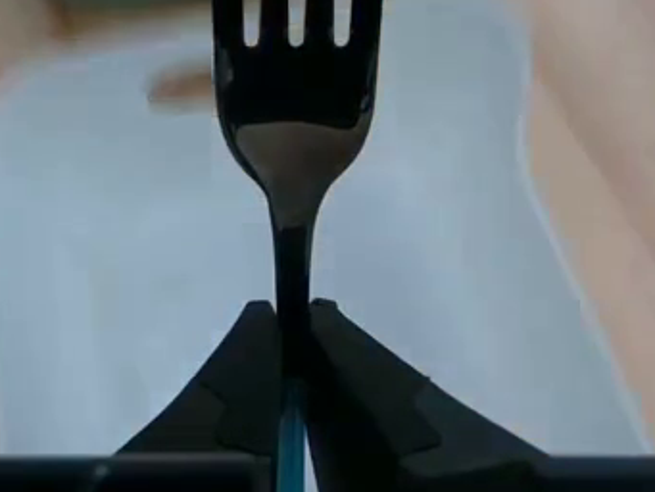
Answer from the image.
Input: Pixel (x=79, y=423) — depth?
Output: 0.194 metres.
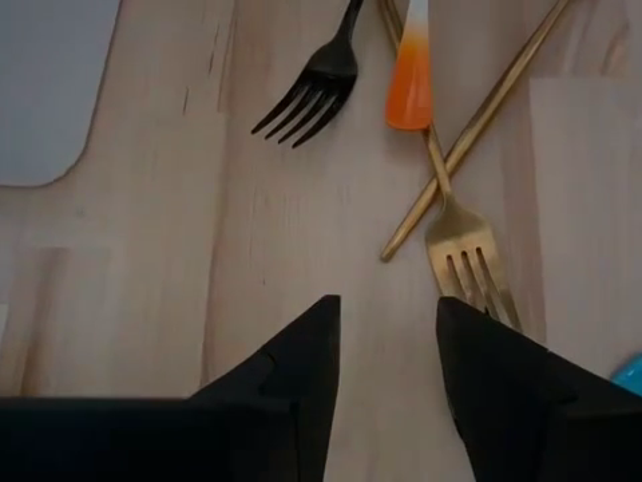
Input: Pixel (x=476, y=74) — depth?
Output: 0.192 metres.
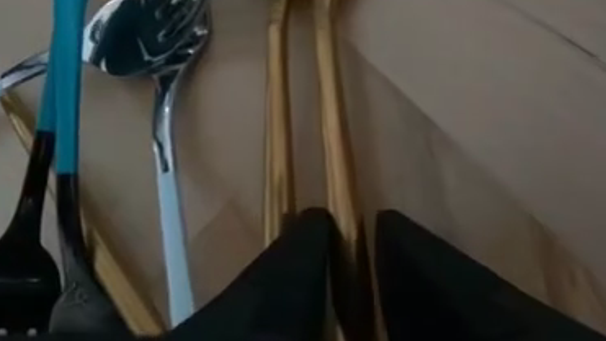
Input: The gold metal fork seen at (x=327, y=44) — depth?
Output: 0.111 metres.
